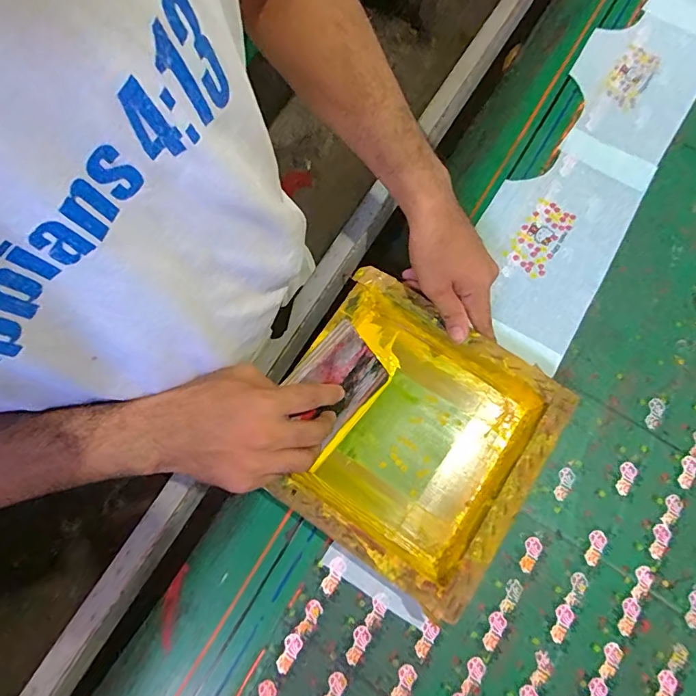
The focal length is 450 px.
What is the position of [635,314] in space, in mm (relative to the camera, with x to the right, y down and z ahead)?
(321, -37, 505)

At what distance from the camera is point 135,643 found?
42.6 centimetres

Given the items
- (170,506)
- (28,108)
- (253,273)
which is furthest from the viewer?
(170,506)

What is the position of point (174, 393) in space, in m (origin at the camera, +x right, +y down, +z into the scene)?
(-0.132, 0.035, 0.344)

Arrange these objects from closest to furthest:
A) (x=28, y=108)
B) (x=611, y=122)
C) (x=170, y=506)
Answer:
(x=28, y=108)
(x=170, y=506)
(x=611, y=122)

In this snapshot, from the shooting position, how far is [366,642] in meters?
0.417

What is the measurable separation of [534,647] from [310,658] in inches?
8.20

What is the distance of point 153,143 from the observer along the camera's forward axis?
0.217 meters

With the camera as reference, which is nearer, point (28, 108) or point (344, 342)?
point (28, 108)

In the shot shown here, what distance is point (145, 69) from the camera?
0.640 ft

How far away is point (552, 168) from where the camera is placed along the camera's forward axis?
550mm

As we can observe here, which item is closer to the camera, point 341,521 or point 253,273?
point 253,273

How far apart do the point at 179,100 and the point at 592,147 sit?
52.9cm

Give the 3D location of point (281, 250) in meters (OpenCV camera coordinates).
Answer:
(-0.056, -0.081, 0.376)

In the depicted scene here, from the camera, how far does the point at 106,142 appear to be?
0.201 m

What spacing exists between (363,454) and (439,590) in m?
0.139

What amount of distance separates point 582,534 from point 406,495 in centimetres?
17.6

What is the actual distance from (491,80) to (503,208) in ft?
1.498

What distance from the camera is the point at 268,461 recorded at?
1.107 feet

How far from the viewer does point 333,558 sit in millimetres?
437

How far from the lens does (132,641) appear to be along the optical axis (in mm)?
427

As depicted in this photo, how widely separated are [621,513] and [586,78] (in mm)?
537
